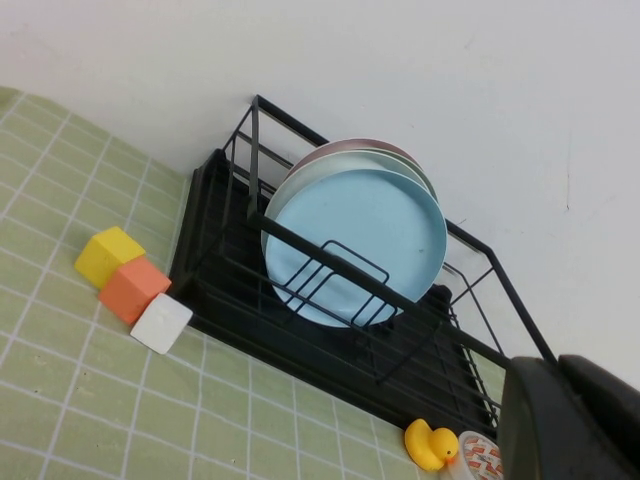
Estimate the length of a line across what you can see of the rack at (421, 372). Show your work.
Physical span ~ 45.2 cm
Edge pixels: (191, 187), (482, 379)
Span in pixels = sqrt((482 - 191)**2 + (379 - 187)**2) = 349 px
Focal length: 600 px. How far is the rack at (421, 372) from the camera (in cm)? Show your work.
Depth = focal length * physical span / span in pixels = 600 * 45.2 / 349 = 77.7 cm
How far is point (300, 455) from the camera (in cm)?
52.0
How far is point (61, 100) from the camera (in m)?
0.709
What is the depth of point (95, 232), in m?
0.574
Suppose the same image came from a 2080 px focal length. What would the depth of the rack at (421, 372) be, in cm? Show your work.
Depth = focal length * physical span / span in pixels = 2080 * 45.2 / 349 = 269.4 cm
